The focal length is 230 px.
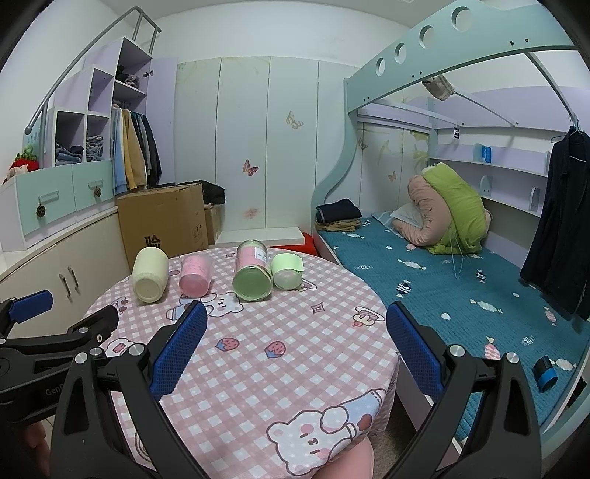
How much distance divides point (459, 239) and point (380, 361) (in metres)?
1.296

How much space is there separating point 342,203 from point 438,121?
1278mm

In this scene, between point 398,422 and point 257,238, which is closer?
point 398,422

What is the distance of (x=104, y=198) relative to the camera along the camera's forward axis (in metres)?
0.938

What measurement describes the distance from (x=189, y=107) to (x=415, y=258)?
1.918m

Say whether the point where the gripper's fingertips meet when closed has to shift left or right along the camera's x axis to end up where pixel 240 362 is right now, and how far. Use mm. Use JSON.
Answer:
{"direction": "left", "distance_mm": 69}

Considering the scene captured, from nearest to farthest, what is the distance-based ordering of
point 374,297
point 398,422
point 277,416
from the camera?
1. point 277,416
2. point 374,297
3. point 398,422

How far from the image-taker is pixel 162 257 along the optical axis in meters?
0.409

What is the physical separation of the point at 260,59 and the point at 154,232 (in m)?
1.503

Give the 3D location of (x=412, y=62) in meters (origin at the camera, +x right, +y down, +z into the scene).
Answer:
(0.531, -0.806, 0.693)

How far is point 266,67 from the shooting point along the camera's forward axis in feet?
4.619

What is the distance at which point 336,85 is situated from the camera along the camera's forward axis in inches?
60.01

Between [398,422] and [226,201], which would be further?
[226,201]

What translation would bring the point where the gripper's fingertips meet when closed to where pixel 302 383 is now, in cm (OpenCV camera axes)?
(0.7, 12.5, 9.1)

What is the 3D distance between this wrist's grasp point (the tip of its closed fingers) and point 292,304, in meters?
0.252

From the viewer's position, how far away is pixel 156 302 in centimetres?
35.7

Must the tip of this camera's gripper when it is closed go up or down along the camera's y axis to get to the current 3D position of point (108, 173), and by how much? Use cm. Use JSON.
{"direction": "up", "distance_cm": 42.4}

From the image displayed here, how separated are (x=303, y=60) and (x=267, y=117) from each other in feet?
1.941

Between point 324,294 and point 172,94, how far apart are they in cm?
182.6

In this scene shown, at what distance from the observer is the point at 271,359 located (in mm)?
257

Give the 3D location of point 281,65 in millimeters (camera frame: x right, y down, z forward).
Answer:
(-106, -1385, 1414)

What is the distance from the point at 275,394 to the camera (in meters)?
0.206

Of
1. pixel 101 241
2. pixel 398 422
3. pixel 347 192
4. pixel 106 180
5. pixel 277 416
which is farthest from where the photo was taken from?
pixel 347 192

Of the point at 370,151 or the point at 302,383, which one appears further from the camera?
the point at 370,151

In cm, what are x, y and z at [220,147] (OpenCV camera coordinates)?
(-57.0, -71.1, 158.1)

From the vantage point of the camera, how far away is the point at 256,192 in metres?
1.744

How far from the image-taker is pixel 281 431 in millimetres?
161
